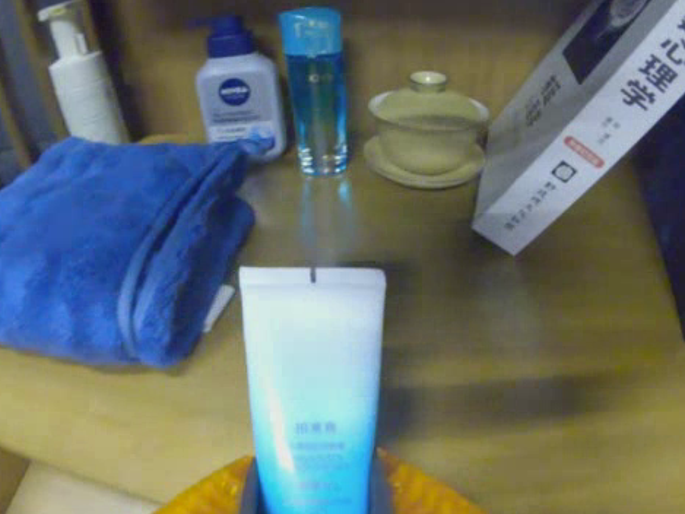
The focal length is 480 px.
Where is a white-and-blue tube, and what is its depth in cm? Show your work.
Location: (310, 392)
Edges: (254, 440), (373, 440)
Apparent size = 373 − 254 = 119 px
Real size ≈ 3.2 cm
Distance from the camera = focal length × real size ÷ apparent size = 480 × 3.2 ÷ 119 = 12.9 cm
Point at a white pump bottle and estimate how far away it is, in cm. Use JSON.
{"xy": [81, 78], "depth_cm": 29.0}
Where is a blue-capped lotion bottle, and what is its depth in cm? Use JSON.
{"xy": [238, 100], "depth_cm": 31.5}
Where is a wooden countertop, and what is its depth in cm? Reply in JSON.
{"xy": [539, 392], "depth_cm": 19.5}
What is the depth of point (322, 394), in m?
0.122
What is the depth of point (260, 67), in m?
0.298
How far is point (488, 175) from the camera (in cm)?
29.5
